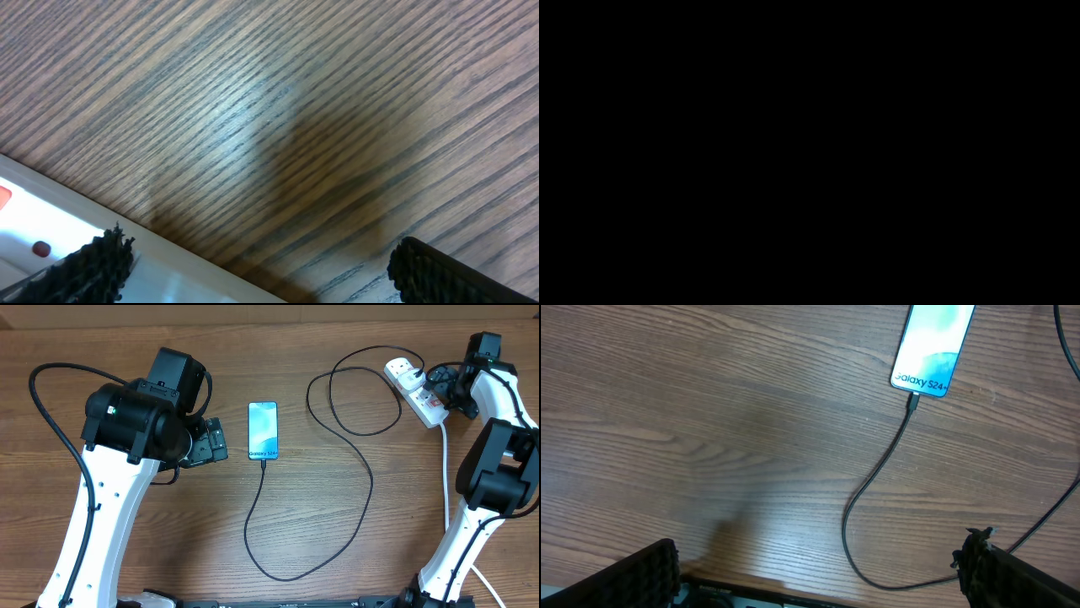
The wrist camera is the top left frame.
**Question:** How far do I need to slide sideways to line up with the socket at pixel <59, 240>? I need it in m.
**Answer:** left: 0.076 m

